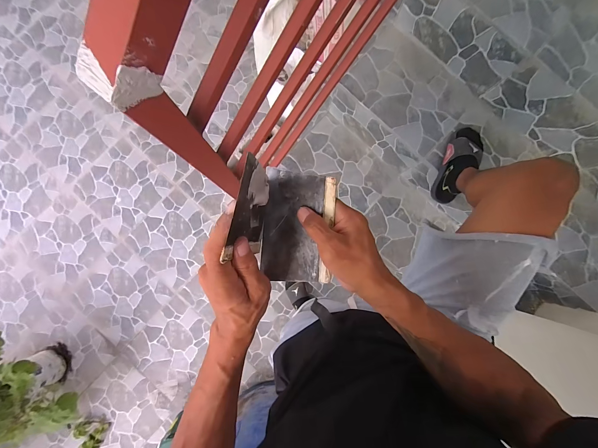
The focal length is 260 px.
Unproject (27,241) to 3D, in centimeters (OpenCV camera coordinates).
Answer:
(-134.2, 8.6, 126.5)

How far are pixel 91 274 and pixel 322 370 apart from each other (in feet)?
4.548

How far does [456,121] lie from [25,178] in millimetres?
1964

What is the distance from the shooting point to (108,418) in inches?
46.18

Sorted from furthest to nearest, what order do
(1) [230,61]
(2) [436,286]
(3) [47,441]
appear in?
(3) [47,441] > (2) [436,286] > (1) [230,61]

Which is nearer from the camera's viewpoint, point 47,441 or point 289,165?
point 289,165

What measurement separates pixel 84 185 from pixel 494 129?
180.2 cm

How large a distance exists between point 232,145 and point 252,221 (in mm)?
347

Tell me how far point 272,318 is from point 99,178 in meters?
1.132

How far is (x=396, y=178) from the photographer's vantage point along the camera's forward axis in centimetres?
101.3

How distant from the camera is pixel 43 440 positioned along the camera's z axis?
1.136 m

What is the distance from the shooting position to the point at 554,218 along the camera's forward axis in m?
0.363

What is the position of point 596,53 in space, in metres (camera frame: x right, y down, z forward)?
(0.748, -0.430, 0.643)

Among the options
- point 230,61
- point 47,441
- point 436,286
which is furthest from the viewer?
point 47,441

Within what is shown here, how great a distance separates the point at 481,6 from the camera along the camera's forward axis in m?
0.662

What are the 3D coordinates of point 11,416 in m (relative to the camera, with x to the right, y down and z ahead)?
(-0.993, 0.667, 0.883)

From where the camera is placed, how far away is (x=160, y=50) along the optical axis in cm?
24.6

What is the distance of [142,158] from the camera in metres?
1.329

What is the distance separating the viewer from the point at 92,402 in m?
1.179

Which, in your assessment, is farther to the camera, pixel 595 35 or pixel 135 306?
pixel 135 306

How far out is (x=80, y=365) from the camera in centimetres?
120.3

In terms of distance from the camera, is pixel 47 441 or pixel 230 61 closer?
pixel 230 61

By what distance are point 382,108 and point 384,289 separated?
0.759 metres
